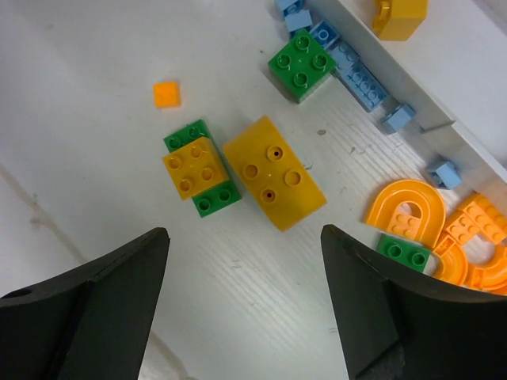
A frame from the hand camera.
Query: Find: distance between gripper tips and the green brick at pixel [224, 194]. Roughly is fine. Use a full sentence.
Result: Measured from the fingertips, the green brick at pixel [224, 194] is 7 cm away.
Query: how much left or right till im lined up with the yellow brick at pixel [263, 160]
Roughly is fine. Use a full sentence.
Result: Lining my fingers up with the yellow brick at pixel [263, 160] takes a sideways move of 1 cm right.
Query: how far ahead of the gripper tips is the yellow curved lego at pixel [423, 226] along its axis
Roughly is fine. Use a full sentence.
Result: The forward offset of the yellow curved lego at pixel [423, 226] from the gripper's fingertips along the gripper's axis is 3 cm.
Query: Compute the distance along the gripper's forward axis from the finger tips to the green block at pixel [302, 65]. Roughly is fine. Use a full sentence.
Result: The approach-axis offset between the TCP and the green block at pixel [302, 65] is 11 cm.
Query: How far across, left or right, is the yellow curved lego at pixel [423, 226] from the jaws? Roughly is fine. Use a full sentence.
Result: To line the gripper up with the yellow curved lego at pixel [423, 226], it needs to move 12 cm right.
Query: You're trying to reach the green block at pixel [302, 65]. Move left or right? Use a full sentence.
Result: To center on the green block at pixel [302, 65], the arm must translate right.
Query: tcp to the yellow brick at pixel [263, 160] along the approach axis, how far
Roughly is fine. Use a full sentence.
Result: The approach-axis offset between the TCP and the yellow brick at pixel [263, 160] is 4 cm.
